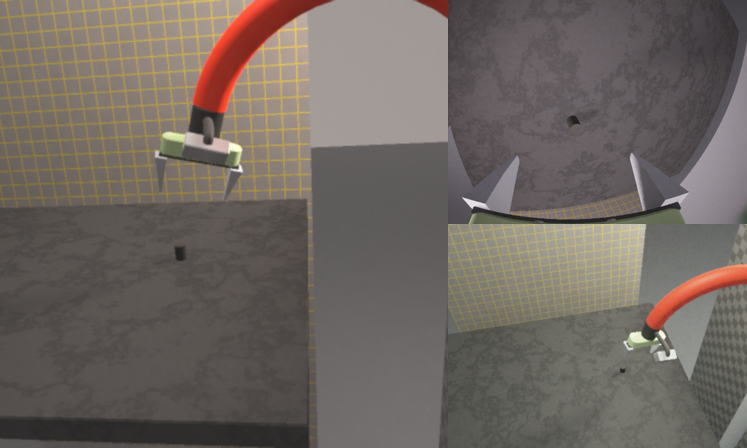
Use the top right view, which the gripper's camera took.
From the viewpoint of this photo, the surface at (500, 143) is 8.1 in away.
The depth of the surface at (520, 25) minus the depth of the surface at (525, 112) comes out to -2.3 in.
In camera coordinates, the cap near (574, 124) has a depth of 8.5 in.
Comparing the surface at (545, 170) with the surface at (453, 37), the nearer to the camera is the surface at (453, 37).
